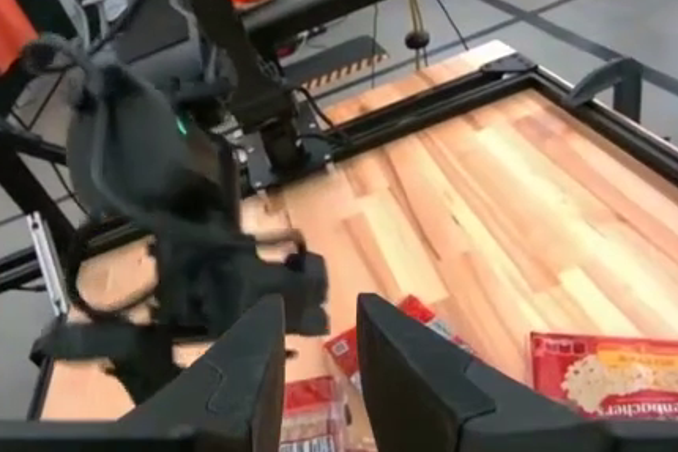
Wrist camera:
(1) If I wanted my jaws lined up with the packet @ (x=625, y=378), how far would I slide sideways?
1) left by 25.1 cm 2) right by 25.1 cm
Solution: 2)
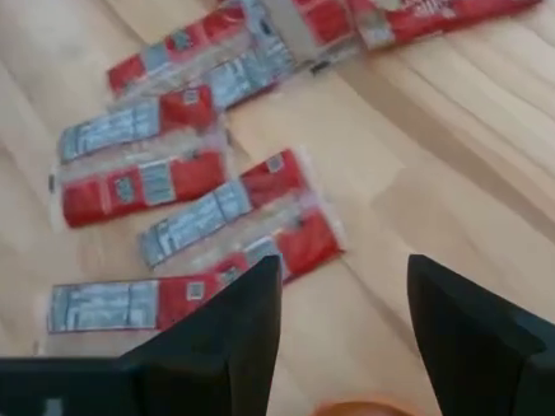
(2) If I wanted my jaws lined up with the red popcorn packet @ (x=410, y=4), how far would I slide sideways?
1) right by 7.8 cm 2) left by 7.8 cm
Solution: 1)
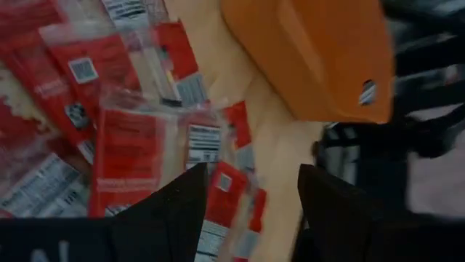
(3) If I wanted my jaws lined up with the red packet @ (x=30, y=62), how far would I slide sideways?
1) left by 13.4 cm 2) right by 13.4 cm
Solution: 1)
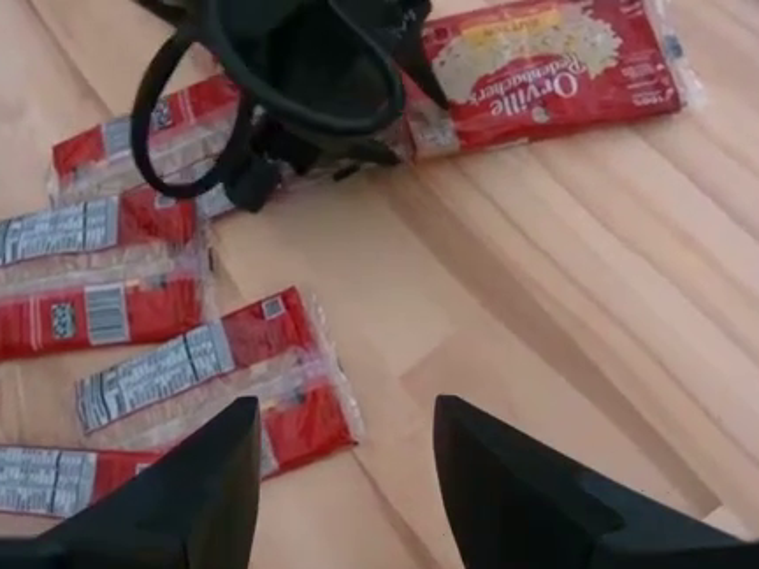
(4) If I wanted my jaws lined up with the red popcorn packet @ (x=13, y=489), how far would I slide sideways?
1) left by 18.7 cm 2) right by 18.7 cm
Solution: 1)
